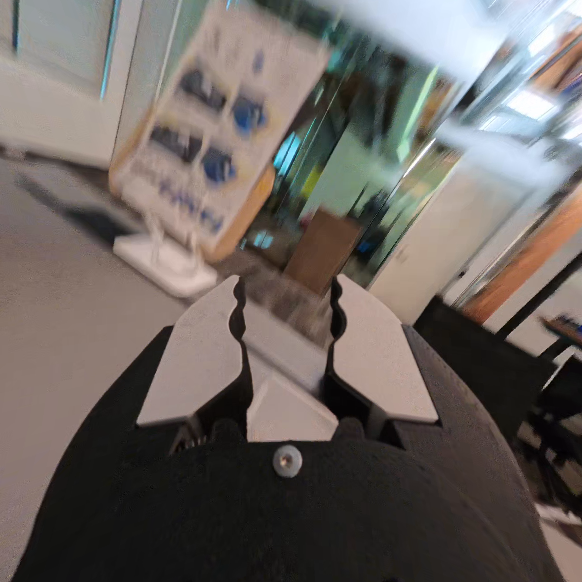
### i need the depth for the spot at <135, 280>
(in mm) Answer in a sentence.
Measured from the camera, the spot at <135, 280> is 533 millimeters away.

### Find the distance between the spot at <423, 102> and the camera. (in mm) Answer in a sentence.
The range from the camera to the spot at <423, 102> is 3667 millimeters.

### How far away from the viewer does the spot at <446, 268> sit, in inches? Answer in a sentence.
The spot at <446, 268> lies at roughly 144.7 inches from the camera.

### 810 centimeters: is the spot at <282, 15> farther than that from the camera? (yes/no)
no

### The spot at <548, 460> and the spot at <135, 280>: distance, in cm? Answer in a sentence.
The vector from the spot at <548, 460> to the spot at <135, 280> has a length of 319.2 centimeters.

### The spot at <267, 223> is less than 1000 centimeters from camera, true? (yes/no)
yes

